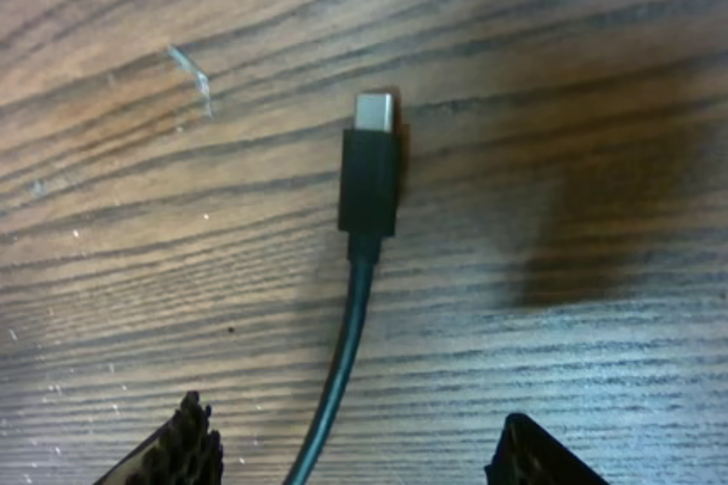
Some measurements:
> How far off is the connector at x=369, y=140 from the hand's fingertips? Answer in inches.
About 2.1 in.
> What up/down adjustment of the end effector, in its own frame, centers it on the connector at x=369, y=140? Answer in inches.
Up by 1.7 in.
